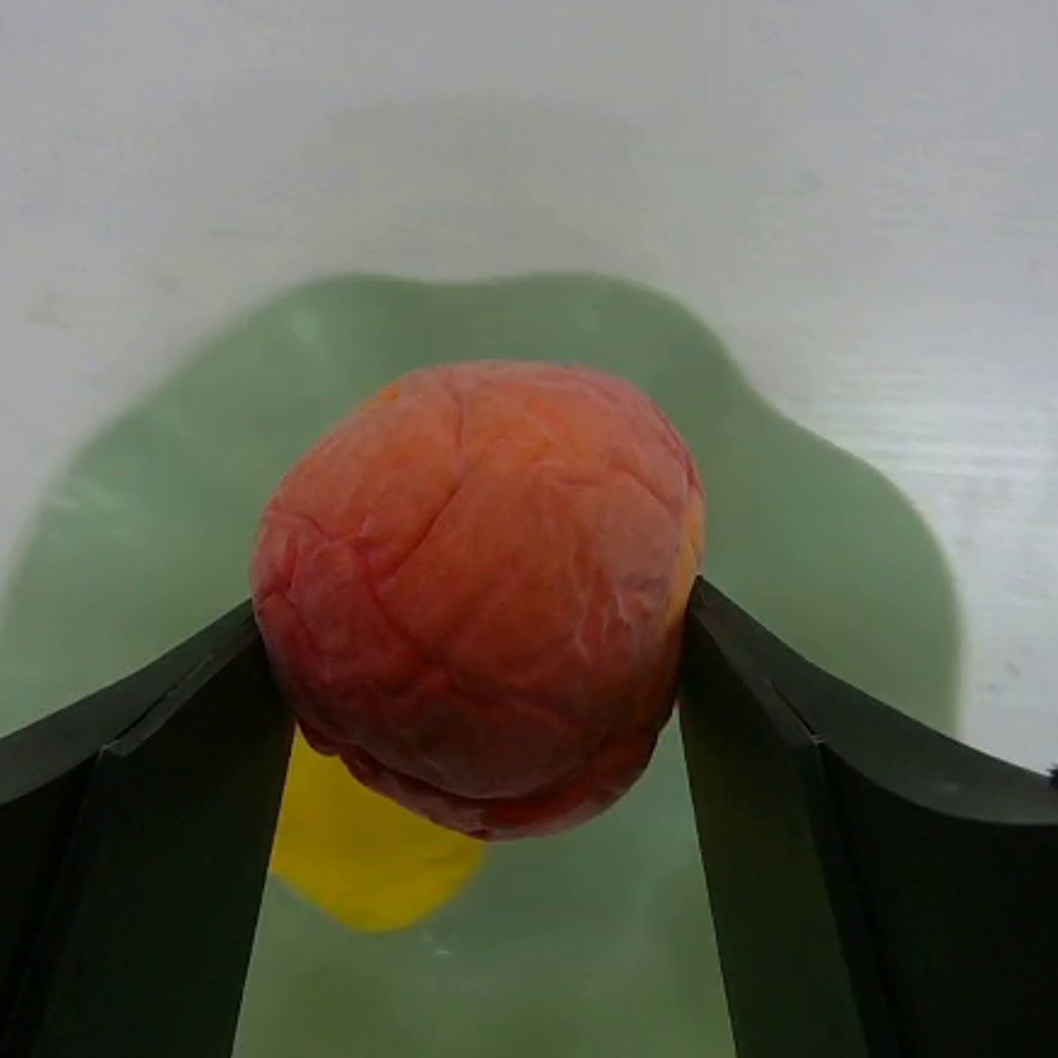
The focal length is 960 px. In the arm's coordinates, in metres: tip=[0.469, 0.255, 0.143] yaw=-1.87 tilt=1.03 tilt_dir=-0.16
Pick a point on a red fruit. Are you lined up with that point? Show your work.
Red fruit: pixel (474, 588)
Spot straight below the gripper: (486, 607)
Error right in the image ≈ 0.009 m
Error up in the image ≈ 0.002 m
Image right, in the arm's axes = (cos(yaw), sin(yaw)) = (cos(-1.87), sin(-1.87)) = (-0.295, -0.956)
Image up, in the arm's axes = (-sin(yaw), cos(yaw)) = (0.956, -0.295)
Move = error right * image right + error up * image up = 0.009 * (-0.295, -0.956) + 0.002 * (0.956, -0.295) = (-0.001, -0.009) m
Target = tip + move = (0.469, 0.255) + (-0.001, -0.009) = (0.468, 0.246) m
Length of the move = sqrt((-0.001)^2 + (-0.009)^2) = 0.009 m
Lined up (within 0.02 m)? 0.009 < 0.02, so yes
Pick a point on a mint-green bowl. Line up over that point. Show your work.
Mint-green bowl: pixel (831, 549)
Spot straight below the gripper: (486, 607)
Error right in the image ≈ 0.058 m
Error up in the image ≈ 0.013 m
Image right, in the arm's axes = (cos(yaw), sin(yaw)) = (cos(-1.87), sin(-1.87)) = (-0.295, -0.956)
Image up, in the arm's axes = (-sin(yaw), cos(yaw)) = (0.956, -0.295)
Move = error right * image right + error up * image up = 0.058 * (-0.295, -0.956) + 0.013 * (0.956, -0.295) = (-0.005, -0.059) m
Target = tip + move = (0.469, 0.255) + (-0.005, -0.059) = (0.464, 0.196) m
Length of the move = sqrt((-0.005)^2 + (-0.059)^2) = 0.059 m
Lined up before moving (within 0.02 m)? 0.059 >= 0.02, so no
